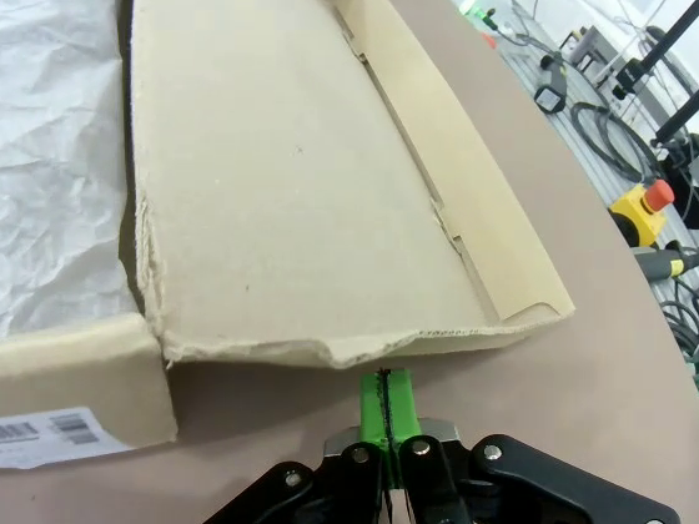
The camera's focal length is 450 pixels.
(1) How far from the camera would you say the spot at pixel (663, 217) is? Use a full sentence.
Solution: The spot at pixel (663, 217) lies at roughly 53.5 cm from the camera.
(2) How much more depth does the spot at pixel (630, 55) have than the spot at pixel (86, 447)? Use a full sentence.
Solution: Measured from the camera, the spot at pixel (630, 55) sits behind the spot at pixel (86, 447) by 69.1 cm.
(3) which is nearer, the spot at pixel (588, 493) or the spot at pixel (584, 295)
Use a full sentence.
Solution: Of the spot at pixel (584, 295) and the spot at pixel (588, 493), the one nearer the lens is the spot at pixel (588, 493).
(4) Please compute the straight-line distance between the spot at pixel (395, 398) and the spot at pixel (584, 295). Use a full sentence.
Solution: From the spot at pixel (395, 398) to the spot at pixel (584, 295) it is 22.5 cm.
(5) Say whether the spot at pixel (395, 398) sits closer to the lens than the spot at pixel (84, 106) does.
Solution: yes
